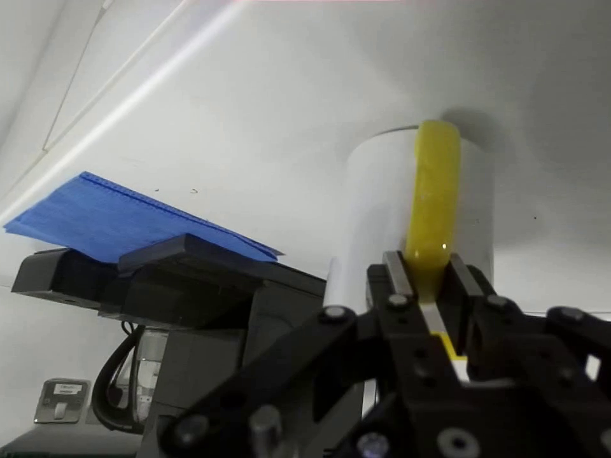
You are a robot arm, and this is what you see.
How much is the width of the yellow handle in cm? Answer: 1.6 centimeters
Next: overall length of the yellow handle. In cm, please. Answer: 7.2 centimeters
Find the distance between the yellow handle and the camera. In cm, please. Answer: 16.0 centimeters
